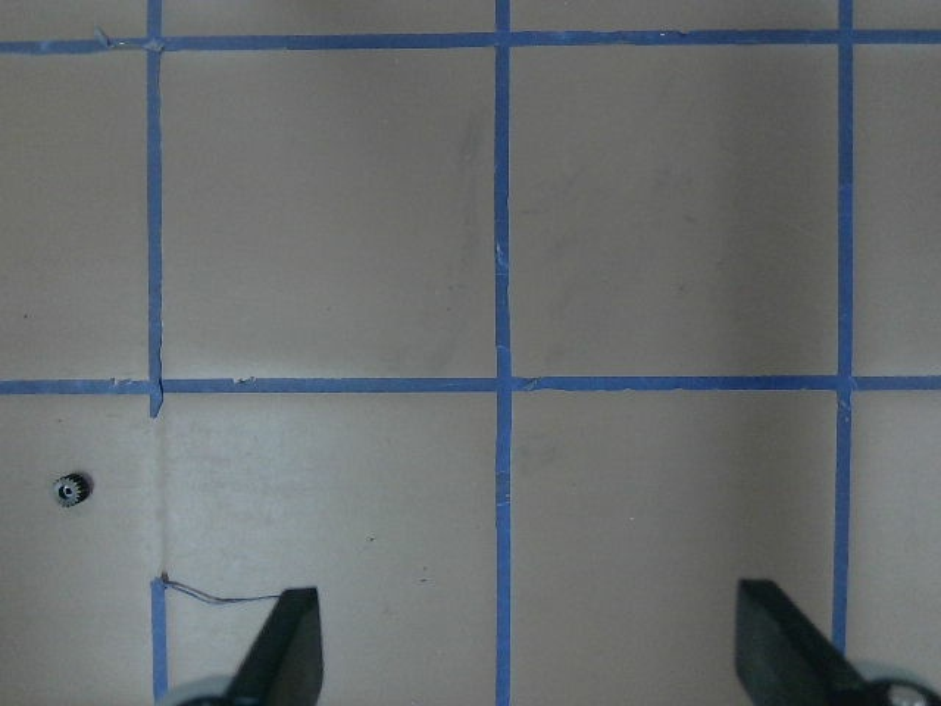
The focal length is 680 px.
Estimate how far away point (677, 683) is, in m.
0.487
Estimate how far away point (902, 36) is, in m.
0.467
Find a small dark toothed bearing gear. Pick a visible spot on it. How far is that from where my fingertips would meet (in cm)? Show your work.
Where the fingertips would meet: pixel (523, 599), depth ≈ 16.0 cm
Small dark toothed bearing gear: pixel (74, 489), depth ≈ 47.9 cm
Ahead = object depth − fingertip depth = 47.9 − 16.0 = 31.9 cm
Right of the fingertips ≈ -29.2 cm
Down from the fingertips ≈ 3.8 cm
Total distance = √(ahead² + right² + down²) = √(31.9² + (-29.2)² + 3.8²) = 43.4 cm
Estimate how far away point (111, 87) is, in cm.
47.6
